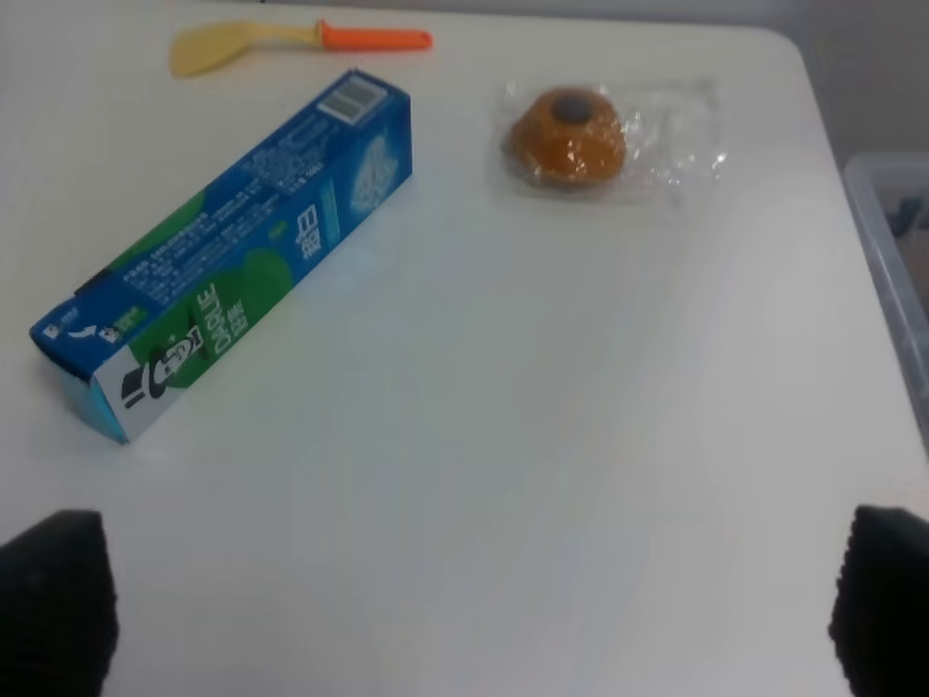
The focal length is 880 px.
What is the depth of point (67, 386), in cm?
40.9
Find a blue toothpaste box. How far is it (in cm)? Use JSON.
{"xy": [234, 247], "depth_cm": 43.0}
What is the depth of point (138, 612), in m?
0.38
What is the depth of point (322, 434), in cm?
43.6
